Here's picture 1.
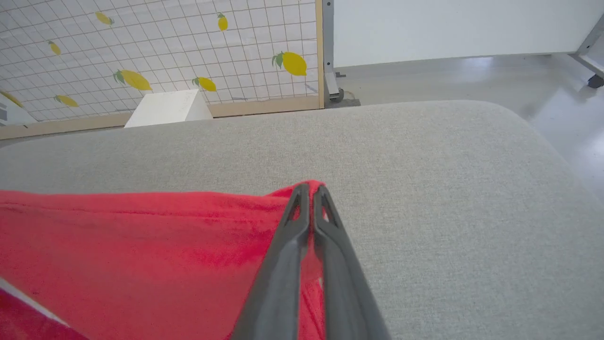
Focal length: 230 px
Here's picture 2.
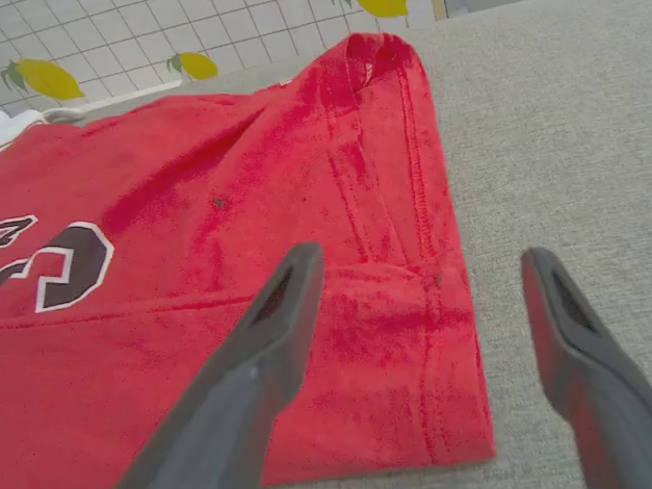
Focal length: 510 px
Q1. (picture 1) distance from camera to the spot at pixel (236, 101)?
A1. Approx. 94.7 centimeters

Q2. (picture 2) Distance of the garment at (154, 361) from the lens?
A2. Approx. 21.2 centimeters

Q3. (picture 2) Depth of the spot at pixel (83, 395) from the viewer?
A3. Approx. 21.1 centimeters

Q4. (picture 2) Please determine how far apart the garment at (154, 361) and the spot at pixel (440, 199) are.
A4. Approx. 13.3 centimeters

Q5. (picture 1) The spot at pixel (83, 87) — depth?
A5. Approx. 87.5 centimeters

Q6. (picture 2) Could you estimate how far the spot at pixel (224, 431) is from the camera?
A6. Approx. 7.2 centimeters

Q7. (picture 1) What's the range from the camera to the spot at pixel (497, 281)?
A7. Approx. 22.4 centimeters

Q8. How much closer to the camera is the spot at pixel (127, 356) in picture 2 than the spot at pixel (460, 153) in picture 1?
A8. 11.0 centimeters

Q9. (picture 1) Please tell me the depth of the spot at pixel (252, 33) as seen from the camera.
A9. Approx. 74.7 centimeters

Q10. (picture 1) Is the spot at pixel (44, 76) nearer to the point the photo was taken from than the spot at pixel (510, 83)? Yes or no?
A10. Yes

